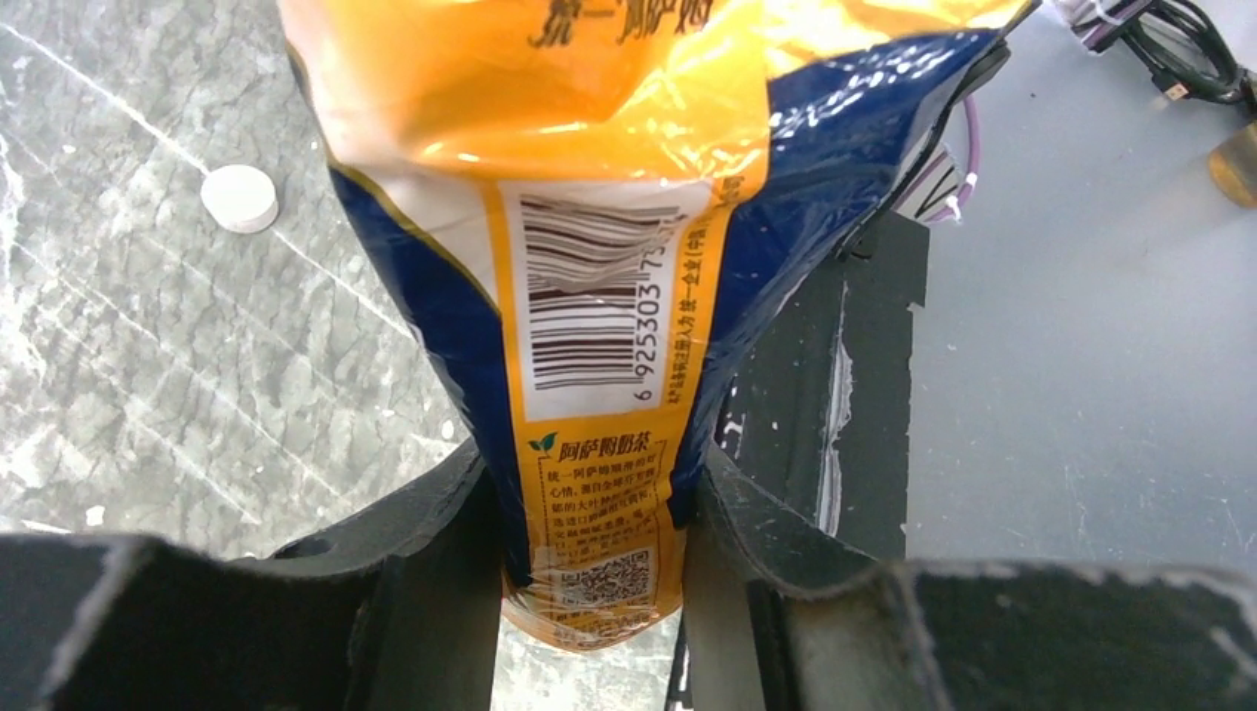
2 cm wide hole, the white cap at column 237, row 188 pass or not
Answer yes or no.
No.
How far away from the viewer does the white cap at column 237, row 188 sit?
Roughly 0.308 m.
